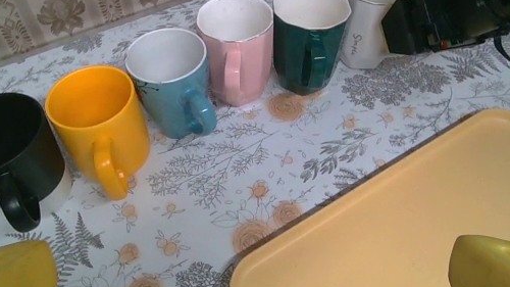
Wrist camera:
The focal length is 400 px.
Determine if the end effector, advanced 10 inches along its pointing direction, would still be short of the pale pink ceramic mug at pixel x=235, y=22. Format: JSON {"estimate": true}
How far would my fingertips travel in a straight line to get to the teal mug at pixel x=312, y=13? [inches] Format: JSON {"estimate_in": 15.9}
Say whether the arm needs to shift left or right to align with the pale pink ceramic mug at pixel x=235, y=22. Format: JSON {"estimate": "left"}
